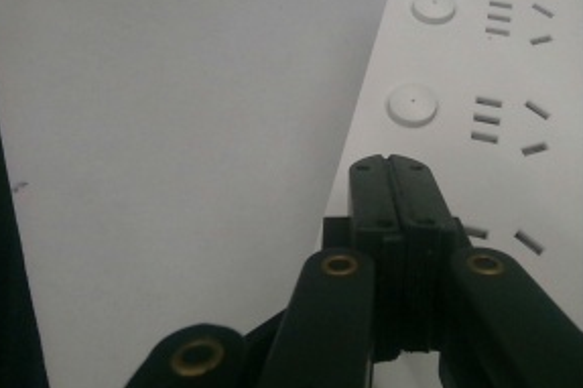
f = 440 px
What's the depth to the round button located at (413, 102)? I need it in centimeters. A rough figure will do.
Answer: 13 centimeters
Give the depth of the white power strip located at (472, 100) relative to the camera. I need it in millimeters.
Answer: 133 millimeters
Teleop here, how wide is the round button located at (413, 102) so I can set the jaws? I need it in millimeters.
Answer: 14 millimeters
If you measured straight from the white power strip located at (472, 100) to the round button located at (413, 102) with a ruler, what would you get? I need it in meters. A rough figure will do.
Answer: 0.02 meters
